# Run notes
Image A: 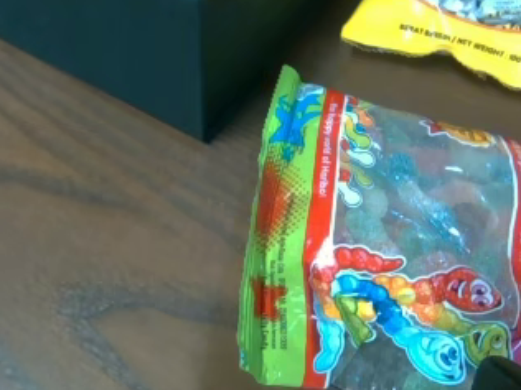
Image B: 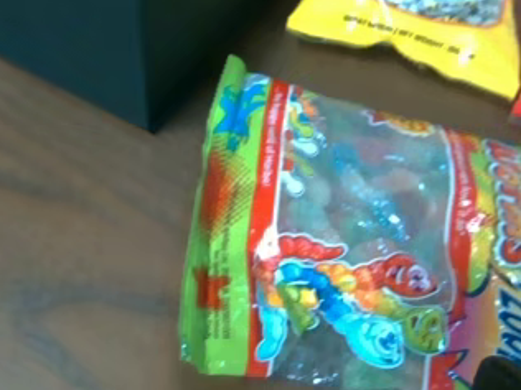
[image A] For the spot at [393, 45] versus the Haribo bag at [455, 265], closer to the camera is the Haribo bag at [455, 265].
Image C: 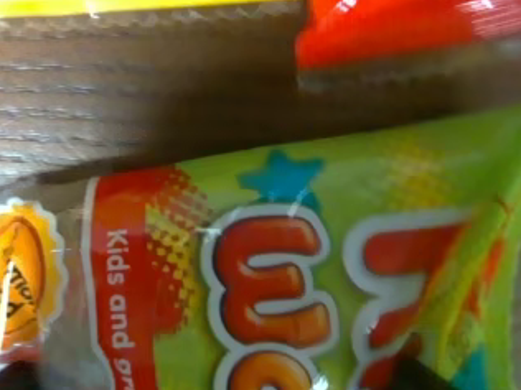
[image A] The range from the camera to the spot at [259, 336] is 17.5 cm.
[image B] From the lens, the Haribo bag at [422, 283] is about 18.6 cm away.
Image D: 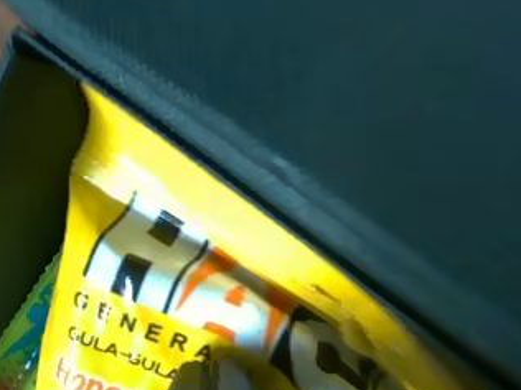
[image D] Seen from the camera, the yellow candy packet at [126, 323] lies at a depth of 10.0 cm.
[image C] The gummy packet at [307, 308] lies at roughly 7.5 cm from the camera.
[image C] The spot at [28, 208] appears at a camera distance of 8.0 cm.
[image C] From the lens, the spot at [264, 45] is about 8.6 cm away.
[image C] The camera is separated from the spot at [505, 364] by 8.9 cm.
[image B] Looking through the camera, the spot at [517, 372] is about 8.9 cm away.
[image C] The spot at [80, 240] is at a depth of 7.6 cm.
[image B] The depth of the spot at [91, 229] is 20.7 cm.
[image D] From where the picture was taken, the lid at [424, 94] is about 6.4 cm away.
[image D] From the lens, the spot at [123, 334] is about 10.0 cm away.
